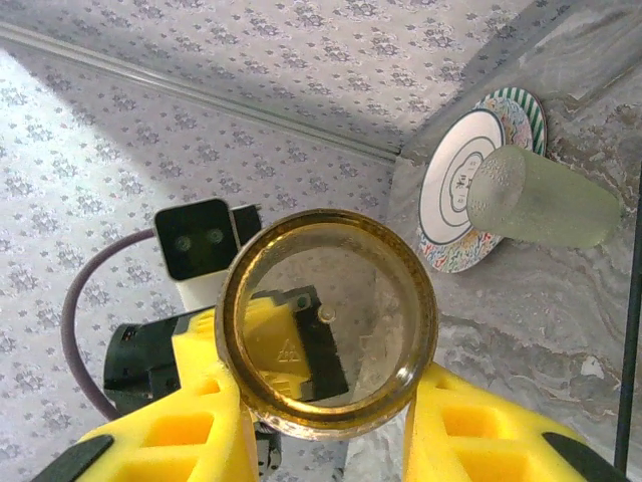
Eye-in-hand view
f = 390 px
Prompt: the depth at the surface at 71,94?
Response: 0.809 meters

Prompt: the depth at the surface at 29,247?
Response: 0.746 meters

Prompt: the depth at the surface at 201,121?
Response: 0.873 meters

